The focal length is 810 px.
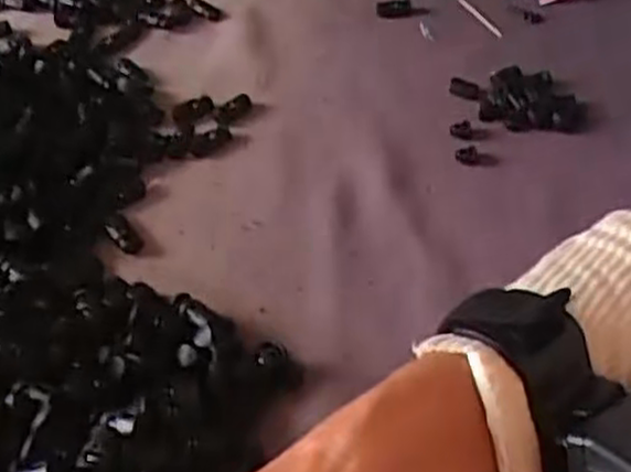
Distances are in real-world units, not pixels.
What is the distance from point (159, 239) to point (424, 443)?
0.913 ft

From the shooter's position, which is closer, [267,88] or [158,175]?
[158,175]

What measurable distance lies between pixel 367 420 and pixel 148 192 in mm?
310

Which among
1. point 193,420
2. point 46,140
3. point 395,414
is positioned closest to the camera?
point 395,414

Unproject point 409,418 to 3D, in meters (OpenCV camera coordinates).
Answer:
(0.027, 0.052, 0.239)

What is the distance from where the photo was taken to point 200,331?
41.5 centimetres

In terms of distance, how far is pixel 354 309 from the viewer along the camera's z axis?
0.447m

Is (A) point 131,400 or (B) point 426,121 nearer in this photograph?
(A) point 131,400

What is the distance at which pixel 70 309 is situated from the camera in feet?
1.335

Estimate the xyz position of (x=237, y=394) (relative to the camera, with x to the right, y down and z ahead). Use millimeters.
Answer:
(-36, 73, 391)

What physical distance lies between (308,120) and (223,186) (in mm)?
82

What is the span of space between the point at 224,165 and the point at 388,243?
0.391 feet

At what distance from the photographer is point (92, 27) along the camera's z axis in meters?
0.626

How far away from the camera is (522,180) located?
51.9 centimetres

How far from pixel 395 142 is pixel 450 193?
52 millimetres

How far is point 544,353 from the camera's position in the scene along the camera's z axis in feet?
0.876

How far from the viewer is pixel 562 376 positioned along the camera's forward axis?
268mm

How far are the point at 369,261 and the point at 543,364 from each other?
0.700ft

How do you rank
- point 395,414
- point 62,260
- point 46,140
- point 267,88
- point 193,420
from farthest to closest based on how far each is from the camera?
point 267,88 → point 46,140 → point 62,260 → point 193,420 → point 395,414

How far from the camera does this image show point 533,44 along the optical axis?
60.9 centimetres

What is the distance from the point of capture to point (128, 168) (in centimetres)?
51.2

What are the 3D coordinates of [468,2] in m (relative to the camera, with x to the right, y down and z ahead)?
(0.126, -0.192, 0.648)

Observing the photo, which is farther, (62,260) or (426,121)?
(426,121)
